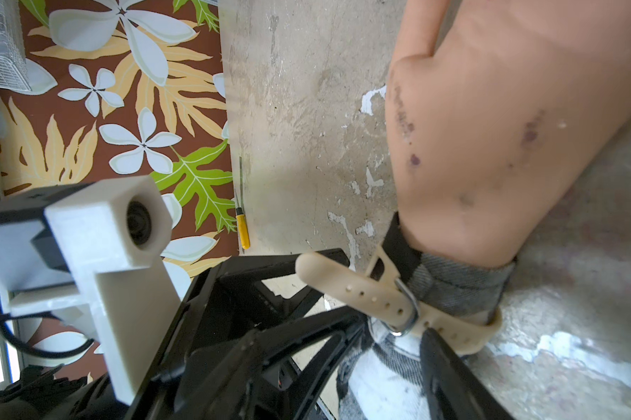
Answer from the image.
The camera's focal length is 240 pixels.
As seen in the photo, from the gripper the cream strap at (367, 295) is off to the right.
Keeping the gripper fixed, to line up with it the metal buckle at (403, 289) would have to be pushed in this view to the left.
